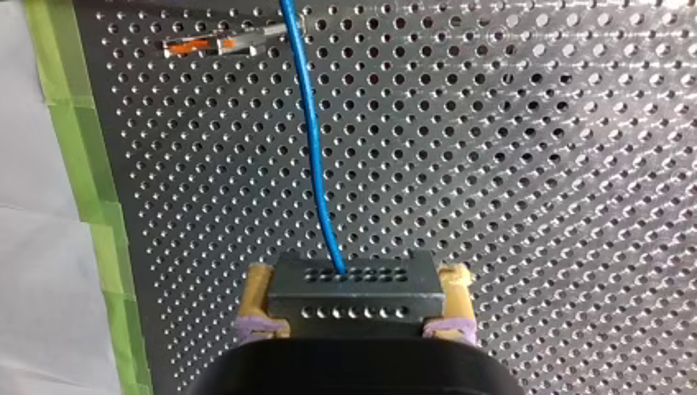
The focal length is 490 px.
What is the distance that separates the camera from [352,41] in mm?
378

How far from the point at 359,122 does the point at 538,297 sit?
0.216 m

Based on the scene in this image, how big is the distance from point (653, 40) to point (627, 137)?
0.223ft

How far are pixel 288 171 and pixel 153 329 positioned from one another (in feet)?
0.831

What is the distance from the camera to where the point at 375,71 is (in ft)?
1.257

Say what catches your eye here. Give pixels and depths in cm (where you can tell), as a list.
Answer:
- grey connector block (354, 274): 12.2 cm
- blue cable (318, 155)

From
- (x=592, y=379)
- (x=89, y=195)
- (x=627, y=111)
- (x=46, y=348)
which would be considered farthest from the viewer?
(x=46, y=348)

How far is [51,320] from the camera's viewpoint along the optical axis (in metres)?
0.582

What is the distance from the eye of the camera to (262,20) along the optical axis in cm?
38.6

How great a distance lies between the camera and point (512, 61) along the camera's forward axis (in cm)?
36.0

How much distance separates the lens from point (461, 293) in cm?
12.2

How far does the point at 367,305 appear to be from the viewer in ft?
0.373

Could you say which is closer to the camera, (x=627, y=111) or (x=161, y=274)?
(x=627, y=111)

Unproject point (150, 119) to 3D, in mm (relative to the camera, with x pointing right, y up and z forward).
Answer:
(-178, 82, 441)

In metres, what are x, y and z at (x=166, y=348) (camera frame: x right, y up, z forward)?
(-0.204, -0.152, 0.551)

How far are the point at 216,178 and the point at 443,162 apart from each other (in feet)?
0.669

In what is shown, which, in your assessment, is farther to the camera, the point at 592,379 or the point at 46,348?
the point at 46,348

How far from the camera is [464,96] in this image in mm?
377
